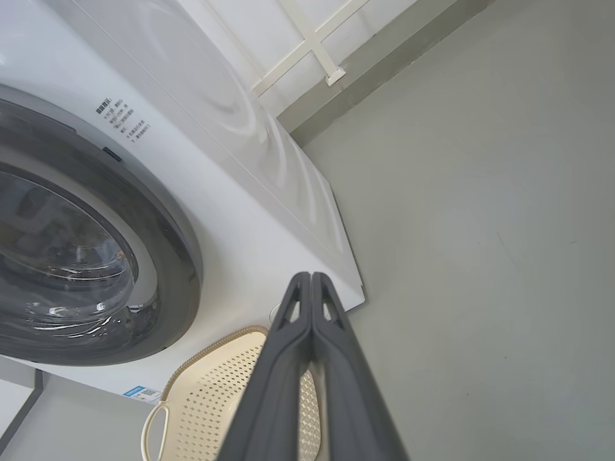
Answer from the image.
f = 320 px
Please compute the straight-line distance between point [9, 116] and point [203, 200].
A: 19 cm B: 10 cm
A
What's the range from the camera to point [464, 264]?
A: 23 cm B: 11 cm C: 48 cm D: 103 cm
C
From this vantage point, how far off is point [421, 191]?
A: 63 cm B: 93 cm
A
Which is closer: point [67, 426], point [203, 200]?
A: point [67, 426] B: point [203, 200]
B
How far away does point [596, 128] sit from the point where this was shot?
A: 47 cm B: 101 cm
A
